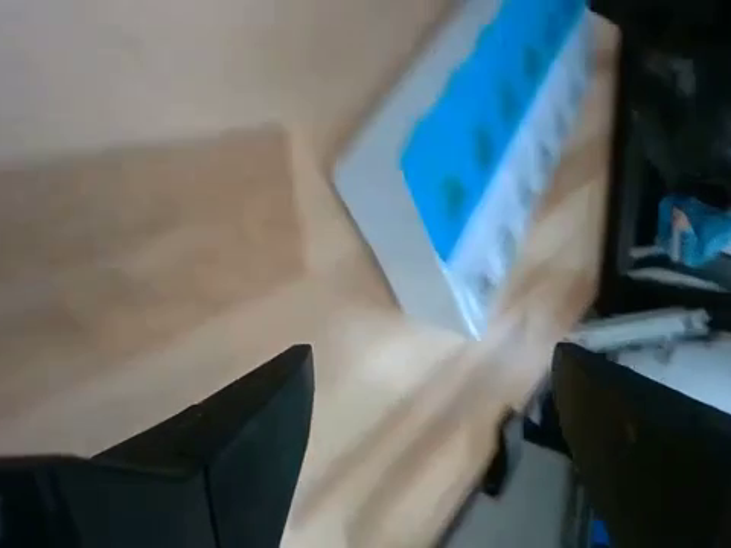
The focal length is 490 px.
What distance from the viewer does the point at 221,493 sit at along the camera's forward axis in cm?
6.2

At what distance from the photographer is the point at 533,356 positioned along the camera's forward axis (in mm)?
384

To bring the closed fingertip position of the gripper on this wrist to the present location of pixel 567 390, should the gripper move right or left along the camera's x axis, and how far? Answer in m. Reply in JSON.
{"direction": "right", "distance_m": 0.023}

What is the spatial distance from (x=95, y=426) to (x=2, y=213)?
50 mm

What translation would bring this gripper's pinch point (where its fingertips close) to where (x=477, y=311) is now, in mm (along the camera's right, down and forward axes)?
(28, -5, 86)

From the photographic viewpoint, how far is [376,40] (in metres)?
0.170

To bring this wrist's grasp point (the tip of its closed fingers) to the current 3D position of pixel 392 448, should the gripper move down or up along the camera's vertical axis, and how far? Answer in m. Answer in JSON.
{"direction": "down", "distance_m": 0.059}

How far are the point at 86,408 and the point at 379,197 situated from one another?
0.100m

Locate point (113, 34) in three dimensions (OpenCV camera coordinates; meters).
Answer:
(-0.051, -0.049, 0.103)

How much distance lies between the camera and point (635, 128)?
19.19 inches

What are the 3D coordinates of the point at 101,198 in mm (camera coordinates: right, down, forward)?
(-55, -16, 106)

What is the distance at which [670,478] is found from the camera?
65 millimetres

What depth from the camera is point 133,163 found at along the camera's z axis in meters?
0.111

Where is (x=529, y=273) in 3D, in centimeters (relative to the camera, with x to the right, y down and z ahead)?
(11.5, -0.1, 34.0)

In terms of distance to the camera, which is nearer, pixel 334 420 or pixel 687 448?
pixel 687 448

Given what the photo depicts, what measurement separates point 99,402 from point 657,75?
27.9cm

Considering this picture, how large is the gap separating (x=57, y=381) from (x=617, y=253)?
545 mm

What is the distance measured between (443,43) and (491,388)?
0.211 meters

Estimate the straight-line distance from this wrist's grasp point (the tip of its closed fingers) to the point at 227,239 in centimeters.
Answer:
6.5

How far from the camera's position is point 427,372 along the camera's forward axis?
238 millimetres

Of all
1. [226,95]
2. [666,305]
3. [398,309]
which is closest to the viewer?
[226,95]

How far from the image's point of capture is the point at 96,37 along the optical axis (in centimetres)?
10.1

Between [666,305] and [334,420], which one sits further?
[666,305]

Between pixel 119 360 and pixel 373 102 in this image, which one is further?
pixel 373 102

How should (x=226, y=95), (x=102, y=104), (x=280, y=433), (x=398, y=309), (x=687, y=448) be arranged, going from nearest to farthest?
(x=687, y=448), (x=280, y=433), (x=102, y=104), (x=226, y=95), (x=398, y=309)

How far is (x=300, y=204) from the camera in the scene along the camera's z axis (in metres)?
0.153
